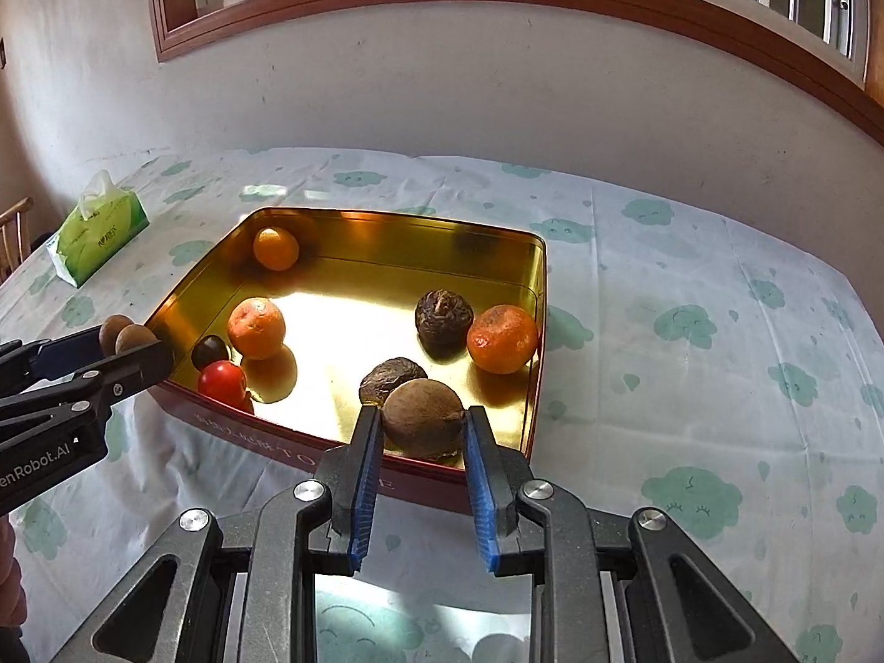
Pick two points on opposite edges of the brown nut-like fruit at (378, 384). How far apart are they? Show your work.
Real size ≈ 3.5 cm
Edge pixels: (359, 397), (415, 363)
Apparent size = sqrt((415 - 359)^2 + (397 - 363)^2) = 66 px
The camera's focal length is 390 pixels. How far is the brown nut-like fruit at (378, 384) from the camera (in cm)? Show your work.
Distance = focal length * real size / apparent size = 390 * 3.5 / 66 = 20.7 cm
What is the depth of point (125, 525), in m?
0.153
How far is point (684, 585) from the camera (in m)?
0.044
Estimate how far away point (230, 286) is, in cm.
28.5
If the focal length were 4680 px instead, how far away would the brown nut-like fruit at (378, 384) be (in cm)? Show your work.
Distance = focal length * real size / apparent size = 4680 * 3.5 / 66 = 248.2 cm
